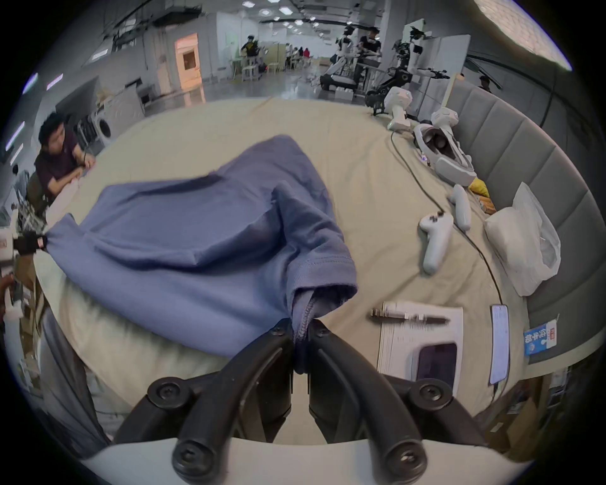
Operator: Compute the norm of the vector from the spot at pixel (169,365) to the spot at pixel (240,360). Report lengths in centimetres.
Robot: Just about 19.2 cm.
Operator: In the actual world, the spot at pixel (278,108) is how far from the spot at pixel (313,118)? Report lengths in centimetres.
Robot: Looks like 18.0 cm.
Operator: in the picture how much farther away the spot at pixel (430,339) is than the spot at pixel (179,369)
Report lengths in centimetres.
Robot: Approximately 3.6 cm.
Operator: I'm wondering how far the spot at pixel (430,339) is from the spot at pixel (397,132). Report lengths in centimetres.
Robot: Around 68.9 cm.
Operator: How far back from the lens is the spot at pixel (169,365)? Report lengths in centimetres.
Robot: I'd estimate 14.6 cm.
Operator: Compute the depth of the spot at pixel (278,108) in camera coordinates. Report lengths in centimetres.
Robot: 58.4 cm from the camera.
